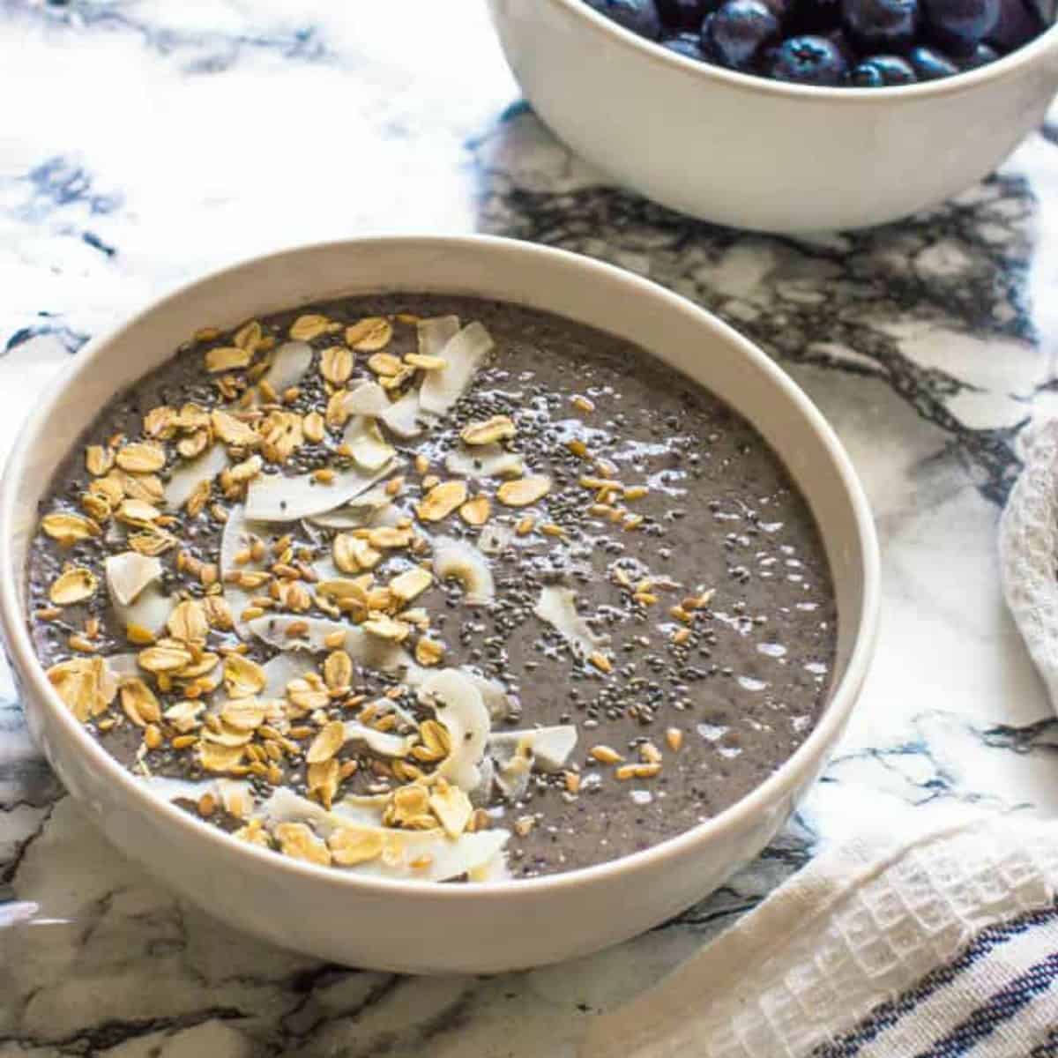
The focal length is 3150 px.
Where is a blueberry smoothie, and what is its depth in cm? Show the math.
Pixel: (434, 589)
Edge pixels: (33, 551), (834, 628)
Size in pixels = √((834 - 33)² + (628 - 551)²) = 805 px
Physical size ≈ 13.7 cm
Distance from the camera = focal length × physical size / size in pixels = 3150 × 13.7 / 805 = 53.6 cm
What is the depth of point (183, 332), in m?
0.569
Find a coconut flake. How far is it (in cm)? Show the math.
Pixel: (396, 842)
Edge pixels: (260, 810), (491, 863)
Size in pixels = √((491 - 260)² + (863 - 810)²) = 237 px
Physical size ≈ 3.8 cm
Distance from the camera = focal length × physical size / size in pixels = 3150 × 3.8 / 237 = 50.5 cm
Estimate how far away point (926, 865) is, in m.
0.512
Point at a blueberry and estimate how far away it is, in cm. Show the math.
Pixel: (808, 62)
Edge pixels: (772, 58), (847, 65)
Size in pixels = √((847 - 772)² + (65 - 58)²) = 75 px
Physical size ≈ 1.5 cm
Distance from the camera = focal length × physical size / size in pixels = 3150 × 1.5 / 75 = 63.0 cm
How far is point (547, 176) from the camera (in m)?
0.671
